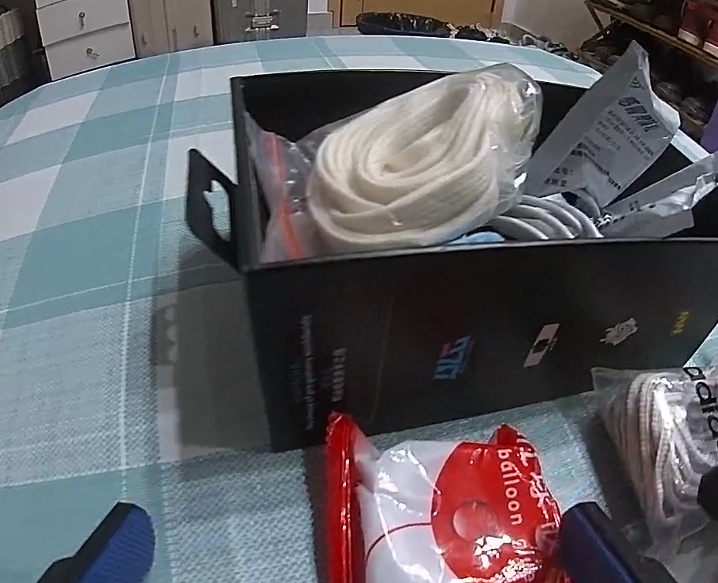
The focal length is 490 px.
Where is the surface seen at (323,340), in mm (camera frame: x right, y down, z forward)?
(-8, 11, 109)

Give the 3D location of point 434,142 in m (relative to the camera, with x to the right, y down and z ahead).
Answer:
(0.020, -0.040, 0.125)

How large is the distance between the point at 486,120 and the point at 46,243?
0.213 meters

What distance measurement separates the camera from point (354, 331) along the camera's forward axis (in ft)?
0.357

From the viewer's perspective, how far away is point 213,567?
113 millimetres

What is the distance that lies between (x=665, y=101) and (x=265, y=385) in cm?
163.4

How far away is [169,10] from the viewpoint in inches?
57.08

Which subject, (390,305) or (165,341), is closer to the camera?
(390,305)

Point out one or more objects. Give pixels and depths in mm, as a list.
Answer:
- open black box (486, 332): 121 mm
- red-and-white balloon packet (447, 536): 104 mm

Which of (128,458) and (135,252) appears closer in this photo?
(128,458)

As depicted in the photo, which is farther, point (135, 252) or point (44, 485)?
point (135, 252)

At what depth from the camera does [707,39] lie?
39.77 inches

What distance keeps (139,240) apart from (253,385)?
0.340ft

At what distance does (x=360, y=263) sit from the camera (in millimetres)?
95

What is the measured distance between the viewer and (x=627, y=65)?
0.376ft

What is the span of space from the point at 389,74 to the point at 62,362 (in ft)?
0.575

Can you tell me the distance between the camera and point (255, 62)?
0.406 meters

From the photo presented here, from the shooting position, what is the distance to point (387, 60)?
42.6 cm
